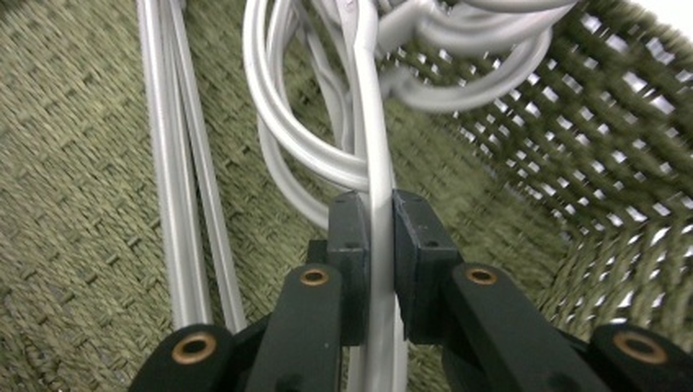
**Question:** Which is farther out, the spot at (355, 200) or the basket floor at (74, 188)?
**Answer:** The basket floor at (74, 188) is more distant.

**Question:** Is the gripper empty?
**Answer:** No, it's holding a cable.

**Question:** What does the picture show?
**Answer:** A black gripper grasps a light-coloured cable over a woven green basket.

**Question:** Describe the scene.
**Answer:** A black two-fingered gripper is closed around a pale grey or white cable. More of the cable lies in loops at the top and in straight lengths on the left. Behind it is a woven olive-green surface with gaps on the right that let light through, like a basket.

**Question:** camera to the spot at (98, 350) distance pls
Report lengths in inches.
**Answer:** Around 6.7 inches.

